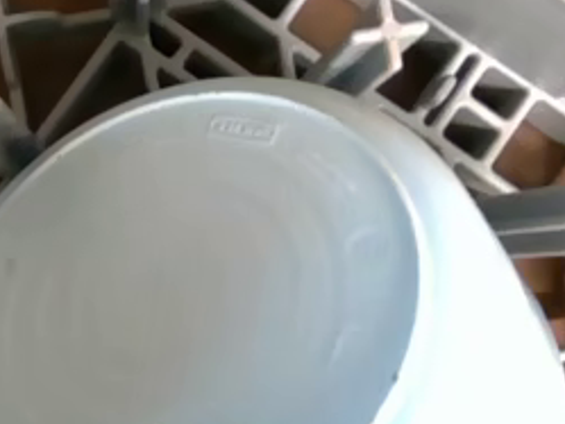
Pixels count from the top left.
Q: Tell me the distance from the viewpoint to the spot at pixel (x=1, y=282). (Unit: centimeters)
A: 11.8 cm
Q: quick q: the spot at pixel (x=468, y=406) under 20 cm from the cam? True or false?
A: true
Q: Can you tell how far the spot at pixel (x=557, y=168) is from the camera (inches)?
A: 9.1 in
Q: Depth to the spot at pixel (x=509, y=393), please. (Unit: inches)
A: 4.5 in
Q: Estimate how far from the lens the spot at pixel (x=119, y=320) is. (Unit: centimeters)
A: 11.3 cm
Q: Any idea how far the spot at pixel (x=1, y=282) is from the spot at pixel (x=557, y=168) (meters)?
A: 0.169 m
